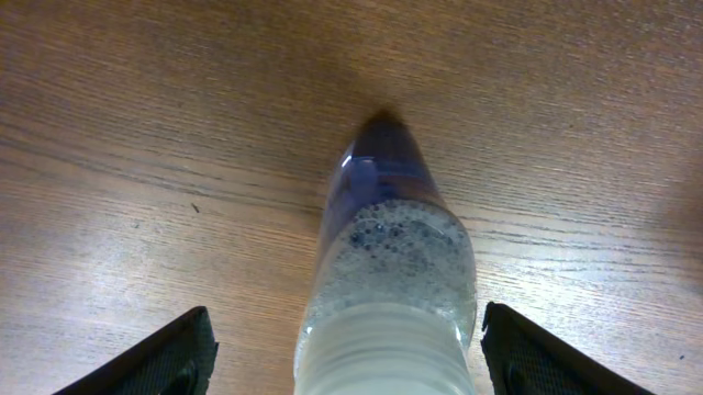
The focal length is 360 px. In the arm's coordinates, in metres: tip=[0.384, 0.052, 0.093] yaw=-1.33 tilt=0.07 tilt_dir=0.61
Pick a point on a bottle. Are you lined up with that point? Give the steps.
Bottle: pixel (387, 329)
Where the gripper would land: (356, 187)
Error right in the image ≈ 0.008 m
Error up in the image ≈ 0.011 m, ignoring height (the point only appears below the landing spot because of the viewpoint)
Image right, in the arm's axes = (cos(yaw), sin(yaw)) = (cos(-1.33), sin(-1.33)) = (0.238, -0.971)
Image up, in the arm's axes = (-sin(yaw), cos(yaw)) = (0.971, 0.238)
Move = error right × image right + error up × image up = 0.008 × (0.238, -0.971) + 0.011 × (0.971, 0.238) = (0.013, -0.005) m
Goal = tip + move = (0.384, 0.052) + (0.013, -0.005) = (0.397, 0.047) m
Distance to move = √(0.013² + (-0.005)²) = 0.014 m
Lined up (within 0.02 m)? 0.014 < 0.02, so yes
